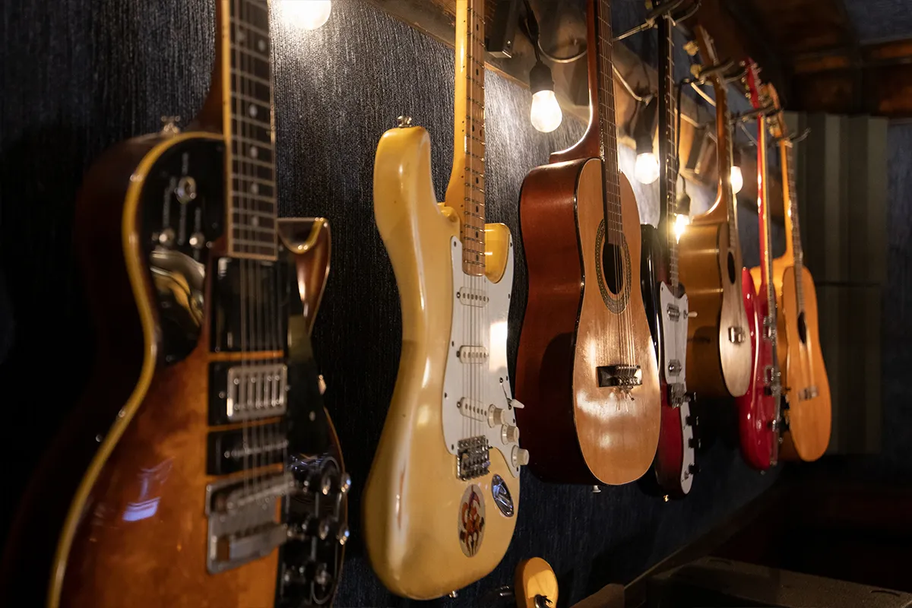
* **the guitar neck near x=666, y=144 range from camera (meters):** 1.684
